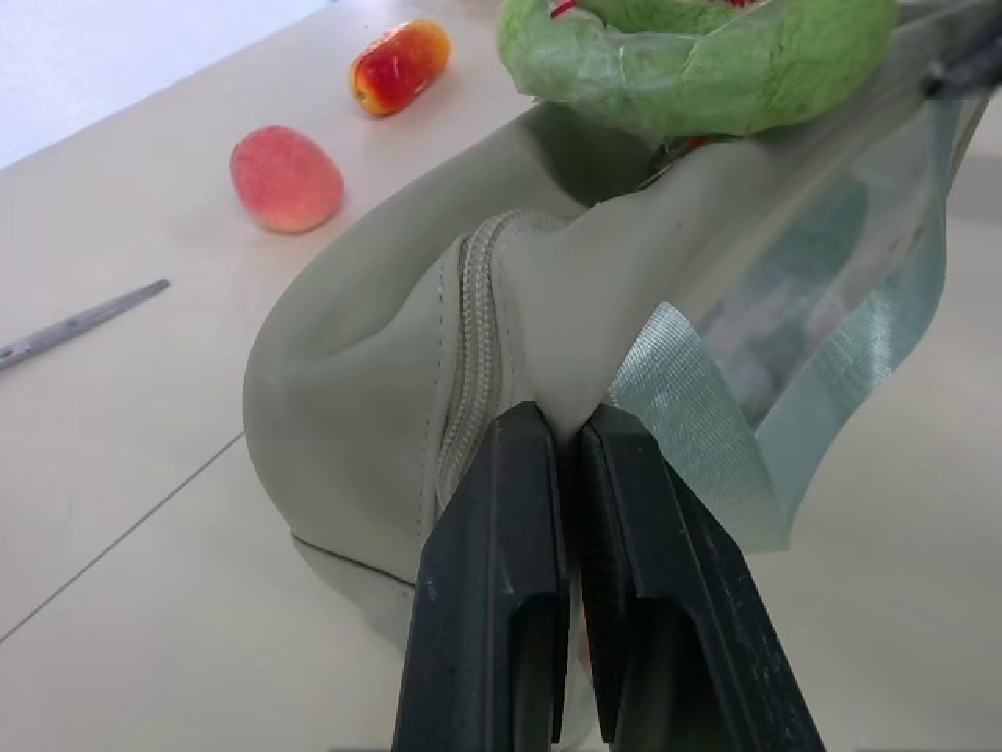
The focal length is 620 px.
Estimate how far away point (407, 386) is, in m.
0.111
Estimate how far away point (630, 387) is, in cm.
10.9
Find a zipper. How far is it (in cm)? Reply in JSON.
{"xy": [468, 359], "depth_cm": 10.5}
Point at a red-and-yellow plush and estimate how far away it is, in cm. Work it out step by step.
Position in the image: (398, 61)
Edges: (377, 41), (421, 89)
Size in the image = sqrt((421 - 377)^2 + (89 - 41)^2) = 65 px
True size ≈ 4.6 cm
Depth = focal length * true size / size in the image = 620 * 4.6 / 65 = 43.9 cm
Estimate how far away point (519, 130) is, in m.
0.142
